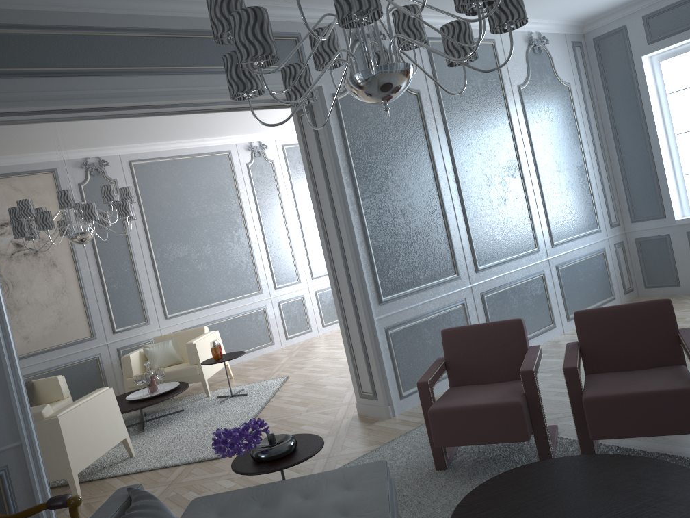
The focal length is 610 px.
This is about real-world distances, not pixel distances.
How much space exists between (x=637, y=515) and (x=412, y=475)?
4.41 ft

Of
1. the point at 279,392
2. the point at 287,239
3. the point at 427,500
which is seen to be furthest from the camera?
the point at 287,239

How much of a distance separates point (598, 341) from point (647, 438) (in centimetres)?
50

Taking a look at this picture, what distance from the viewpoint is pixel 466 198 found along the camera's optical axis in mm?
4685

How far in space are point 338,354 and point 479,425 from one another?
12.5 ft

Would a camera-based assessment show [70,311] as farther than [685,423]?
Yes

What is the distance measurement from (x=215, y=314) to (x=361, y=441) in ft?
12.9

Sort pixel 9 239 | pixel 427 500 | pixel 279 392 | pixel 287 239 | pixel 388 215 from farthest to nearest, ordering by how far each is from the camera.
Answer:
pixel 287 239
pixel 9 239
pixel 279 392
pixel 388 215
pixel 427 500

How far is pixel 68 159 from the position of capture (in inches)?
253

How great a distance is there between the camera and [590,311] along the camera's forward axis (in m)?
3.02

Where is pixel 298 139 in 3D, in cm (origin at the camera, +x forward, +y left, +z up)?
(419, 32, 83)

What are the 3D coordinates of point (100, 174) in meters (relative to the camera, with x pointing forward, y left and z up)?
(6.60, 2.67, 0.93)

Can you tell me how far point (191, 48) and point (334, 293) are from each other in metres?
1.82

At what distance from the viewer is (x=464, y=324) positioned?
14.9ft

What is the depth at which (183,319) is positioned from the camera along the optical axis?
7024mm

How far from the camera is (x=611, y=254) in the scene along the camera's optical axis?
5.85 m

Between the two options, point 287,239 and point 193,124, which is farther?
point 287,239

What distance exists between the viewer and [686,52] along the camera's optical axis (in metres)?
5.42

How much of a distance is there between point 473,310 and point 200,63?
103 inches

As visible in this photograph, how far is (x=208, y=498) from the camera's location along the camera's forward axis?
7.84 feet

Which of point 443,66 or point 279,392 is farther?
point 279,392

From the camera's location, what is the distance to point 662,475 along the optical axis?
6.72 feet

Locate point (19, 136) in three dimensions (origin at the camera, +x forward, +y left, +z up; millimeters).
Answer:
(5436, 2924, 1100)
